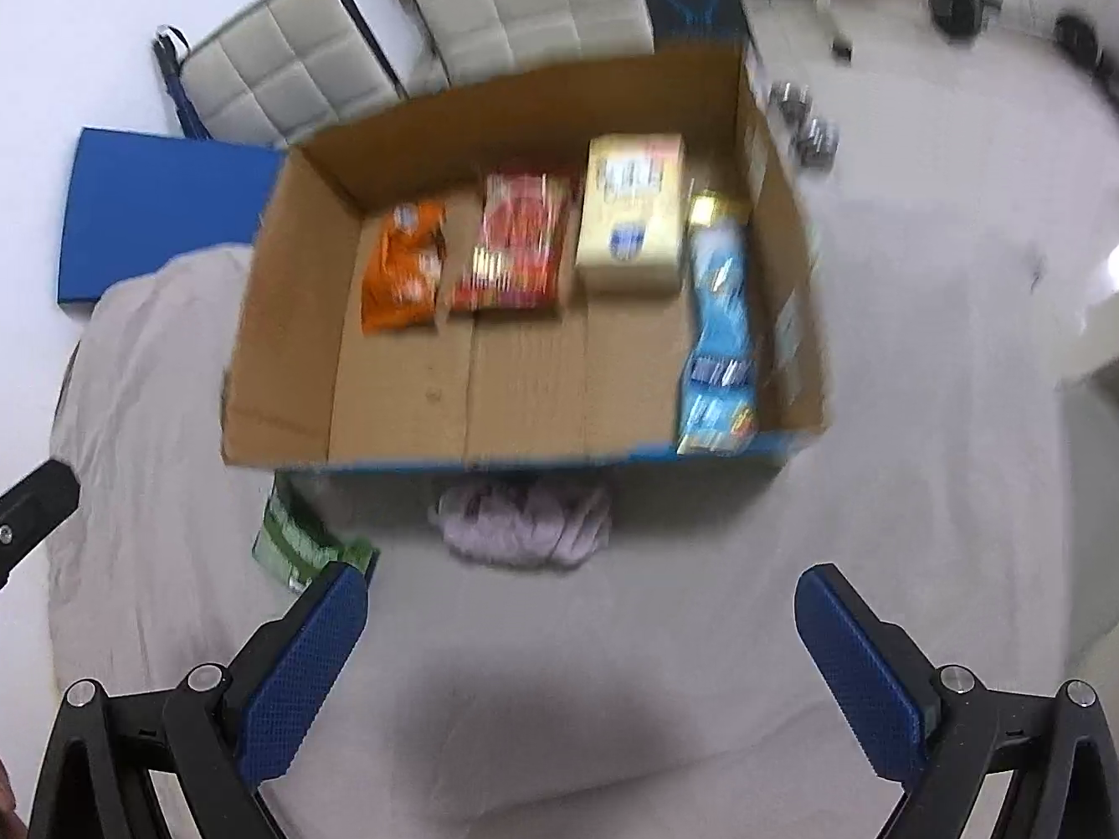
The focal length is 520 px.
how wide would u say the yellow tissue pack is
A) 3 cm
B) 6 cm
B) 6 cm
Which has the lower depth value, the crumpled pale purple cloth or the blue mat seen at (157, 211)?
A) the blue mat
B) the crumpled pale purple cloth
B) the crumpled pale purple cloth
Kindly provide the distance between the green packet seen at (304, 546) and the yellow tissue pack seen at (634, 215).
A) 31 cm
B) 17 cm
A) 31 cm
If you measured straight from the blue packet seen at (718, 337) to the orange snack bag seen at (404, 265) with a ruler, what would you get?
A) 102 cm
B) 48 cm
C) 22 cm
C) 22 cm
